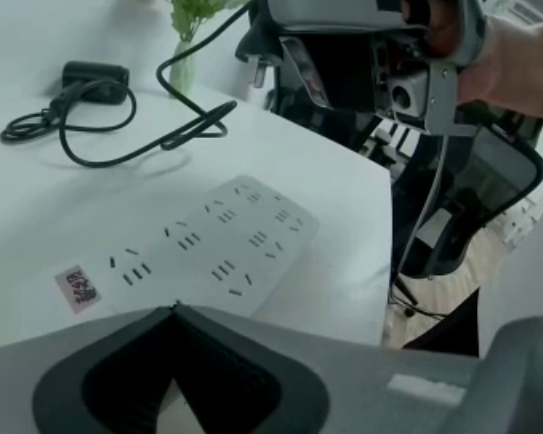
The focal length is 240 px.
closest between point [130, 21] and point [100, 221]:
Point [100, 221]
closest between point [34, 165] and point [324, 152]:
Point [34, 165]
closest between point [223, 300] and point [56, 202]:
Point [223, 300]
